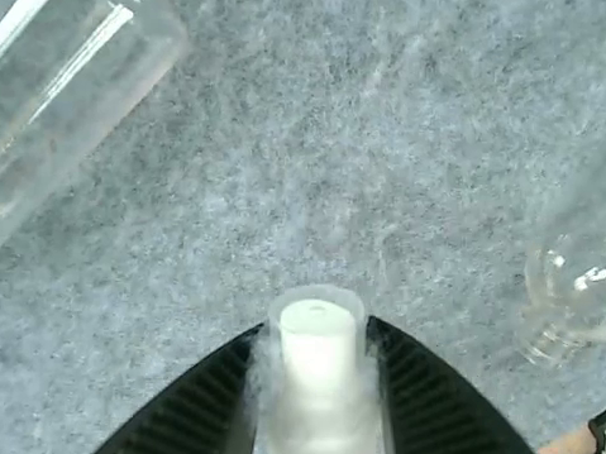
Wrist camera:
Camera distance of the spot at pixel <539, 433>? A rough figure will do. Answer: ~9 in.
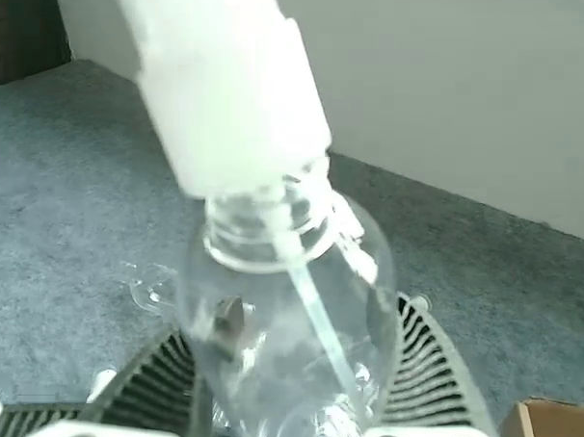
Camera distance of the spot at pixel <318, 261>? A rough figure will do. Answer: ~4 in.
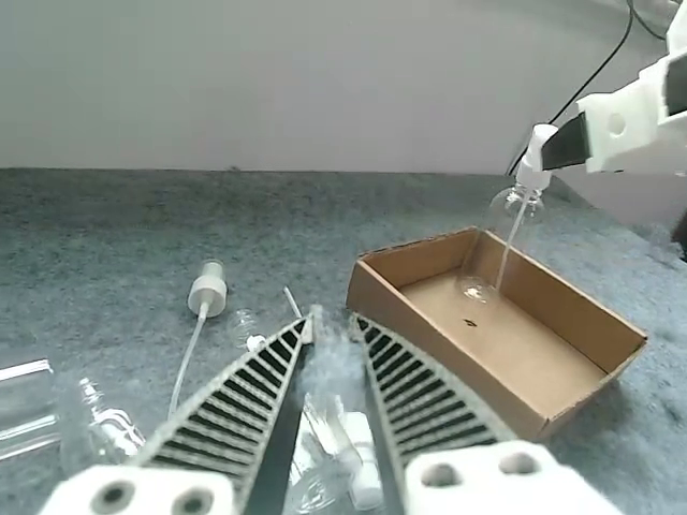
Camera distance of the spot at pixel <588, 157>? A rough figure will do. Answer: ~10 in.
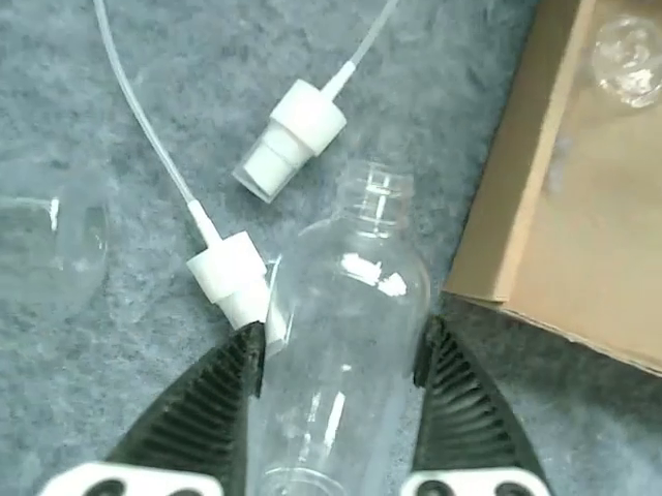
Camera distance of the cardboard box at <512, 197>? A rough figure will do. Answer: ~6 in.
